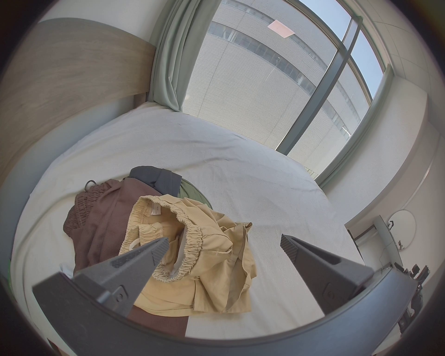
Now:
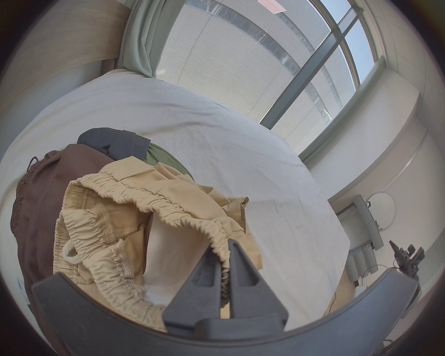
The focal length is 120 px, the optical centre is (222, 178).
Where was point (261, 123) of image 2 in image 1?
[279, 147]
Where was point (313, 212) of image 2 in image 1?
[321, 237]
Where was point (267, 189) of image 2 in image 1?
[274, 216]
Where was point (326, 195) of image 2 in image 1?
[343, 219]
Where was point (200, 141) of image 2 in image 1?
[219, 174]
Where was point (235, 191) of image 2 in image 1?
[244, 217]
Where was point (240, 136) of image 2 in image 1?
[254, 167]
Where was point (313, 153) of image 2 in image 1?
[331, 175]
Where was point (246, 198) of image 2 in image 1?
[250, 223]
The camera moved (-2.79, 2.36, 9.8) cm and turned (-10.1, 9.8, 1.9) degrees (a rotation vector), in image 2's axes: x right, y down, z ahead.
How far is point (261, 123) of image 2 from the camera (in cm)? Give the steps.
In image 1: (279, 147)
Lens distortion: too large to triangulate
Depth by eye ≈ 138.9 cm
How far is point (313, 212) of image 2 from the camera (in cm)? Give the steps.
In image 1: (321, 237)
Lens distortion: too large to triangulate
Depth by eye ≈ 52.8 cm
